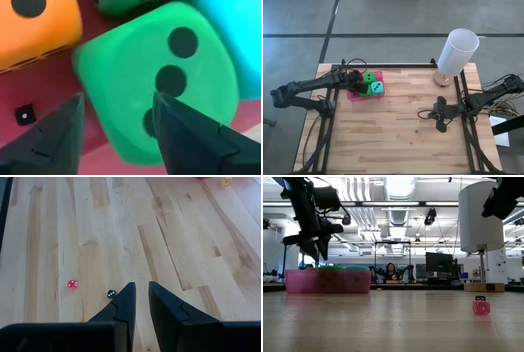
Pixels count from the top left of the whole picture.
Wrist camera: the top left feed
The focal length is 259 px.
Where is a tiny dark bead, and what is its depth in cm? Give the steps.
Location: (23, 116)
Opposite edges: (23, 105), (27, 125)
Apparent size = √((27 − 23)² + (125 − 105)²) = 20 px
True size ≈ 1.5 cm
Depth = focal length × true size / apparent size = 259 × 1.5 / 20 = 19.4 cm
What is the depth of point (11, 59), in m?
0.131
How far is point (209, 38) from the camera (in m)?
0.139
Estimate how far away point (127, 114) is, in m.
0.130
